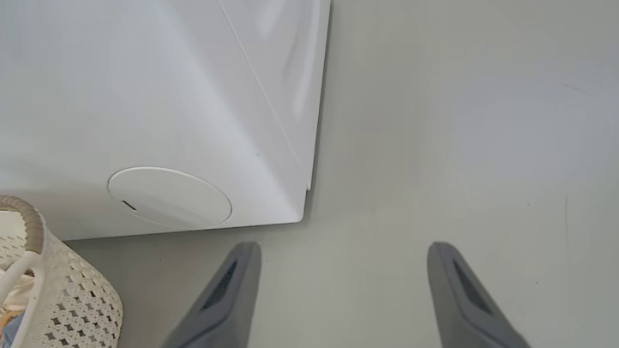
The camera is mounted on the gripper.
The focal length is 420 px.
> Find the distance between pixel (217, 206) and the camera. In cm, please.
The range from the camera to pixel (217, 206) is 37.7 centimeters.
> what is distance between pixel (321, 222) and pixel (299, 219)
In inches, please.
The direct distance between pixel (321, 222) and pixel (299, 219) works out to 1.1 inches.
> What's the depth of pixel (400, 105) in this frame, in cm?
In camera coordinates, pixel (400, 105) has a depth of 45.7 centimeters.
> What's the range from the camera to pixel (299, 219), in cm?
The distance between the lens and pixel (299, 219) is 38.6 centimeters.
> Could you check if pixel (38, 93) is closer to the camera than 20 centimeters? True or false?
false
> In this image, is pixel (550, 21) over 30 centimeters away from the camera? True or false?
true
